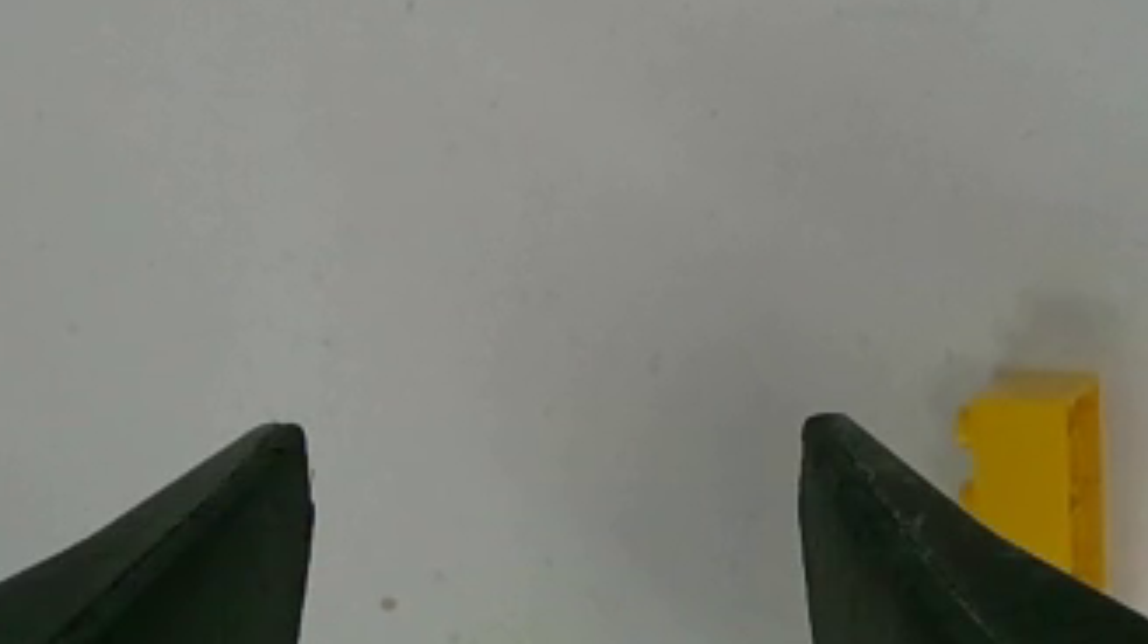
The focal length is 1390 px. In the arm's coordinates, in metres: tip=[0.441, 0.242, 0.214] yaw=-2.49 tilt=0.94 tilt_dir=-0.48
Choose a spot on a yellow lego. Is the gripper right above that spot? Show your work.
Yellow lego: at (1027, 432)
Going straight down, the gripper lands at: (994, 314)
Offset right in the picture ≈ 0.014 m
Offset up in the picture ≈ -0.021 m
Picture right, in the arm's axes = (cos(yaw), sin(yaw)) = (cos(-2.49), sin(-2.49)) = (-0.795, -0.606)
Picture up, in the arm's axes = (-sin(yaw), cos(yaw)) = (0.606, -0.795)
Move = offset right × picture right + offset up × picture up = 0.014 × (-0.795, -0.606) + (-0.021) × (0.606, -0.795) = (-0.024, 0.008) m
New position = tip + move = (0.441, 0.242) + (-0.024, 0.008) = (0.417, 0.250) m
Distance to move = √((-0.024)² + 0.008²) = 0.025 m
Lined up (within 0.02 m)? 0.025 ≥ 0.02, so no
